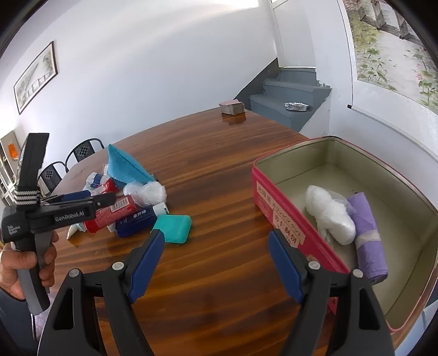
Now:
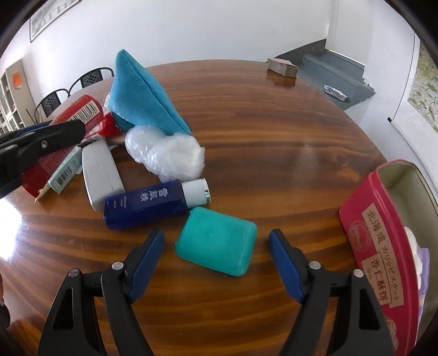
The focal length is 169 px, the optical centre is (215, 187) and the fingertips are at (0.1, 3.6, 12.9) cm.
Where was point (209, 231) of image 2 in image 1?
[165, 224]
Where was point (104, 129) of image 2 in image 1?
[109, 188]
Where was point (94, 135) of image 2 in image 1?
[102, 193]
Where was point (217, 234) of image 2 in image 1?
[168, 225]
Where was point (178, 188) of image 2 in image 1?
[150, 208]
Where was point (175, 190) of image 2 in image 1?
[149, 210]
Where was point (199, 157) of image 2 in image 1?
[162, 191]
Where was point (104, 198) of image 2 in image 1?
[114, 222]
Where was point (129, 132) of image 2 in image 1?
[125, 187]
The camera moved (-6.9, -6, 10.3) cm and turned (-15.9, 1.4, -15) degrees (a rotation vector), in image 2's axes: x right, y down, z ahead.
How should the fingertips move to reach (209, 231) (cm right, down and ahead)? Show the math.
Same point in image 1: (165, 224)
Lens distortion: small
Corrected for the turn = (165, 224) rotated by (15.9, -1.4, 15) degrees = (159, 162)
Shift in y = 162 - 231 = -69 px
Pixels from centre = 162 - 187 = -25 px
Depth = (focal length * move down - pixels from centre * move ahead) / shift = (169 * (-6) - (-25) * 10.3) / (-69) = (-1014 - (-257.5)) / (-69) = -756.5 / (-69) = 11.0 cm
Right of the camera = (x - centre x) * depth / focal length = (209 - 215) * 11.0 / 169 = -0.4 cm
Down from the camera = (y - centre y) * depth / focal length = (231 - 187) * 11.0 / 169 = 2.9 cm
Offset = (right, down, depth) - fingertips = (-0.4, 2.9, 11.0) - (0.1, 3.6, 12.9) = (-0.5, -0.7, -1.9) cm
Between the fingers? maybe
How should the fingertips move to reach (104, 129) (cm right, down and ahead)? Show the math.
Same point in image 1: (109, 188)
Lens distortion: too large to triangulate
Depth by eye ≈ 16.5 cm
Right of the camera ≈ -13.5 cm
Down from the camera ≈ -7.1 cm
Offset = (right, down, depth) - fingertips = (-13.5, -7.1, 16.5) - (0.1, 3.6, 12.9) = (-13.6, -10.7, 3.6) cm
Between the fingers? no
